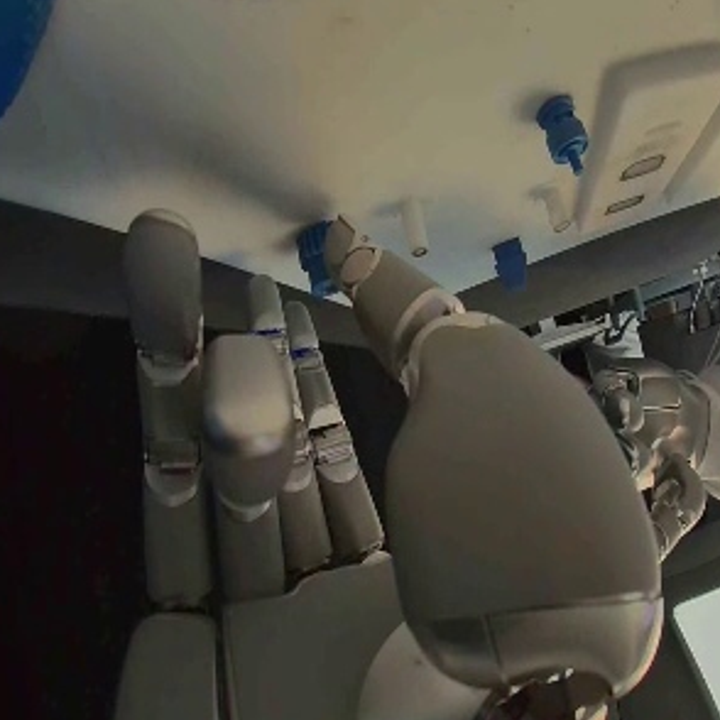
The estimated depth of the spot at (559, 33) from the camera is 0.06 m.
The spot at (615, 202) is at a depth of 0.14 m.
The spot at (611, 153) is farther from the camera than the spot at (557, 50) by 0.03 m.
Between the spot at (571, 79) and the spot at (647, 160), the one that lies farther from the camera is the spot at (647, 160).
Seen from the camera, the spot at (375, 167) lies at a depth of 0.11 m.
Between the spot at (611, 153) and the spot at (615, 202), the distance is 0.06 m.
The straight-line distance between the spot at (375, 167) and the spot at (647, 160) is 0.13 m.
